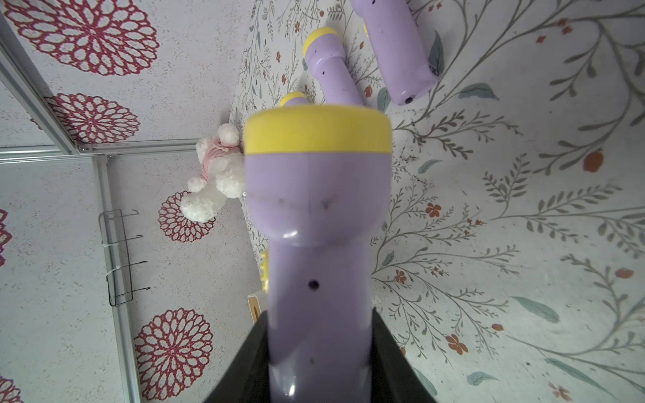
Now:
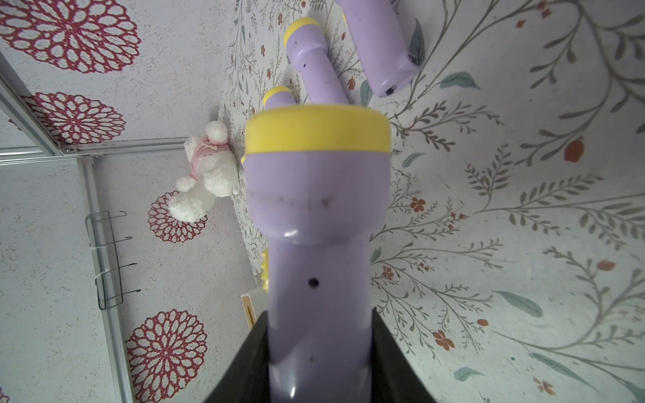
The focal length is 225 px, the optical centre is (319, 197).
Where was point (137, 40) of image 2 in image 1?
[156, 45]
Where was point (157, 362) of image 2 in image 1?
[164, 360]
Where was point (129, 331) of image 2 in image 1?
[137, 328]
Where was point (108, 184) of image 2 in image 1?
[120, 183]
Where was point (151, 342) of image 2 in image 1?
[159, 339]
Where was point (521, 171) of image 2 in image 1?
[540, 180]
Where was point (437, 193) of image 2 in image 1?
[454, 200]
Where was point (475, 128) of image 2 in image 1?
[493, 137]
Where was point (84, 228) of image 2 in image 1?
[97, 225]
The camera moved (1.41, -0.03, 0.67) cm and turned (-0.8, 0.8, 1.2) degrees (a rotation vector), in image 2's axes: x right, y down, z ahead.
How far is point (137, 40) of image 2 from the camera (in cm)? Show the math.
Same point in image 1: (156, 45)
Lens distortion: small, but non-square pixels can throw off triangulation
Depth ≈ 47.7 cm
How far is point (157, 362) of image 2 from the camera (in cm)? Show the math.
Same point in image 1: (164, 360)
Lens distortion: small, but non-square pixels can throw off triangulation
Depth ≈ 62.3 cm
